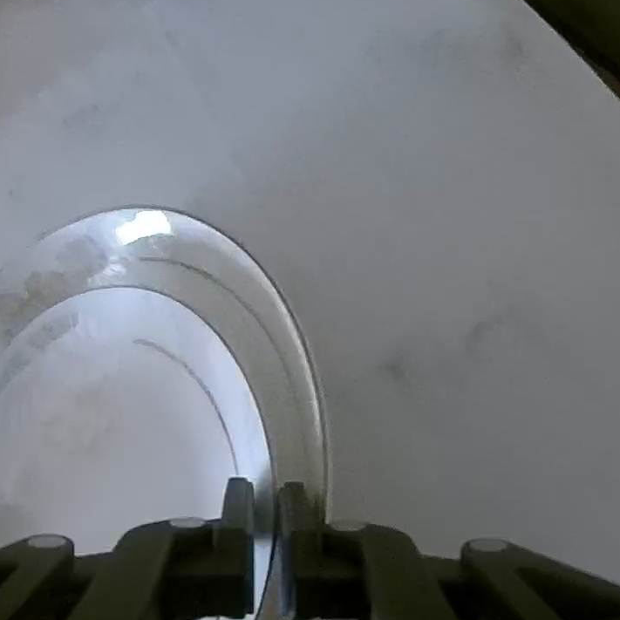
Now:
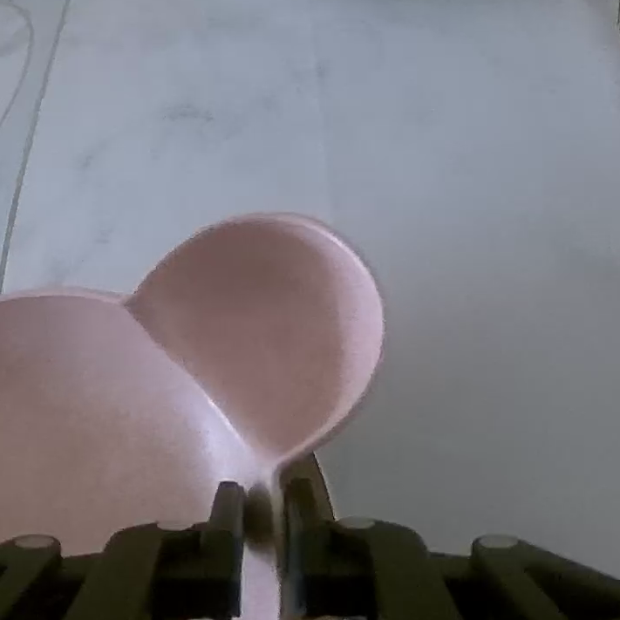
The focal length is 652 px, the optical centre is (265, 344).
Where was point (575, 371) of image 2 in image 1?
[447, 120]
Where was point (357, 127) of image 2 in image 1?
[210, 56]
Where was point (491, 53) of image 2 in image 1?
out of view
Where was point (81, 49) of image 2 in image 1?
out of view
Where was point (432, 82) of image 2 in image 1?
out of view
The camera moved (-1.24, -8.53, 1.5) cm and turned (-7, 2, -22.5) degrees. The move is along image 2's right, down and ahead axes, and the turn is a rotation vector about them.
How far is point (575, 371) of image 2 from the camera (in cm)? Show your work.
Match in image 1: (447, 120)
Lens distortion: too large to triangulate
Depth by eye ≈ 19.7 cm
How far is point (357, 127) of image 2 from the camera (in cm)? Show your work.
Match in image 1: (210, 56)
Lens distortion: too large to triangulate
Depth by eye ≈ 26.1 cm
